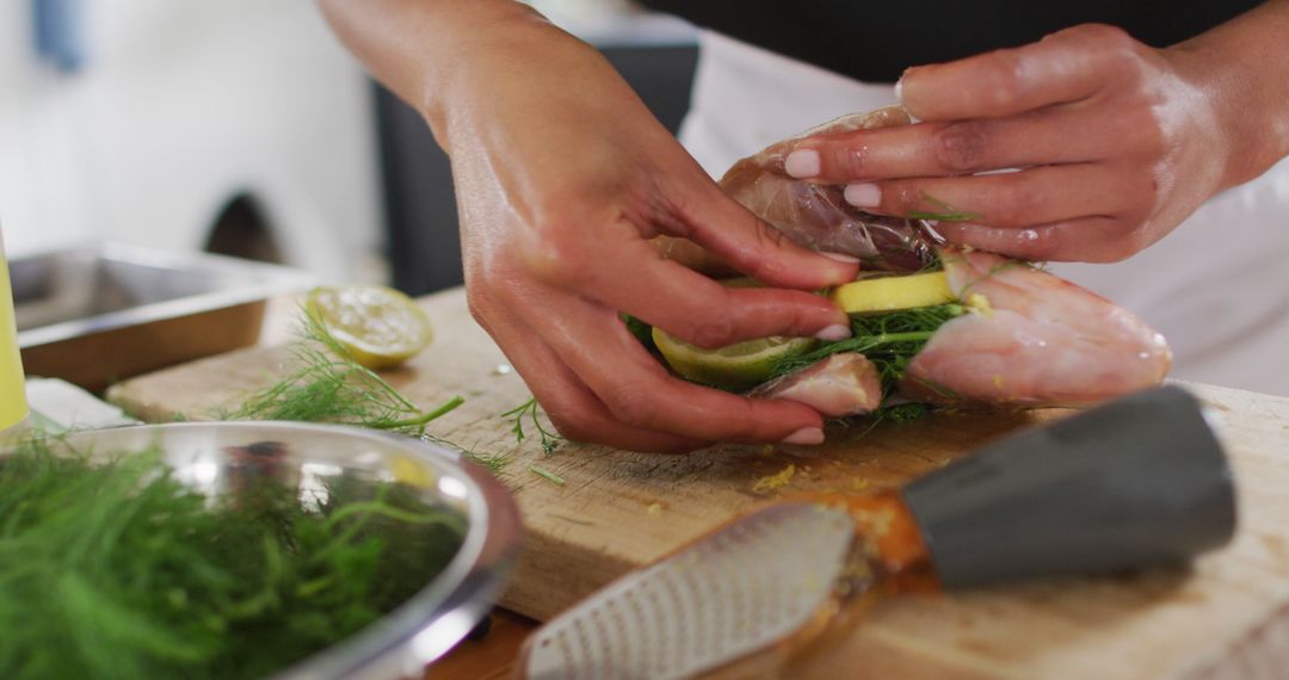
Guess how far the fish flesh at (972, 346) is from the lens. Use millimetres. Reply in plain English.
Approximately 691 mm.
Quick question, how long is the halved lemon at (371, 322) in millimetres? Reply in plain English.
Around 62 mm long.
